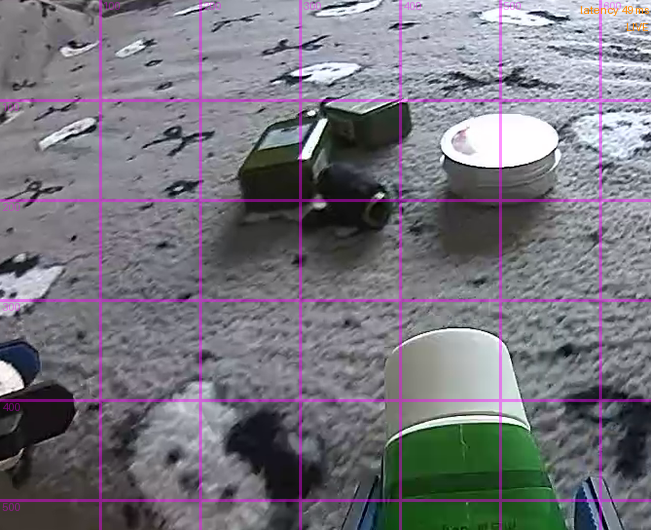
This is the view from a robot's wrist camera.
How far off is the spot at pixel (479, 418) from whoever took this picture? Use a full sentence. The spot at pixel (479, 418) appears at a camera distance of 10.6 cm.
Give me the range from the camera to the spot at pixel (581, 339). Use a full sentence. The distance from the camera to the spot at pixel (581, 339) comes out to 22.9 cm.
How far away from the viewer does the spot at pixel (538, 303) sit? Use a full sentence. The spot at pixel (538, 303) sits 25.4 cm from the camera.
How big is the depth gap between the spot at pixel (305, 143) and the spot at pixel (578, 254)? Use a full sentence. The extra depth of the spot at pixel (305, 143) over the spot at pixel (578, 254) is 10.3 cm.
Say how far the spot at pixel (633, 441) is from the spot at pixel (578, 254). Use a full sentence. From the spot at pixel (633, 441) to the spot at pixel (578, 254) it is 11.4 cm.
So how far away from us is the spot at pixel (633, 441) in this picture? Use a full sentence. The picture puts the spot at pixel (633, 441) at a depth of 18.5 cm.
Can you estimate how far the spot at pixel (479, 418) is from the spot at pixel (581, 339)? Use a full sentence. The vector from the spot at pixel (581, 339) to the spot at pixel (479, 418) has a length of 14.5 cm.
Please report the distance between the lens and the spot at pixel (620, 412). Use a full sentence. Measured from the camera, the spot at pixel (620, 412) is 19.6 cm away.
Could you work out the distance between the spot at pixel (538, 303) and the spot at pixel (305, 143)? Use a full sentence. Going straight from the spot at pixel (538, 303) to the spot at pixel (305, 143) covers 18.9 cm.
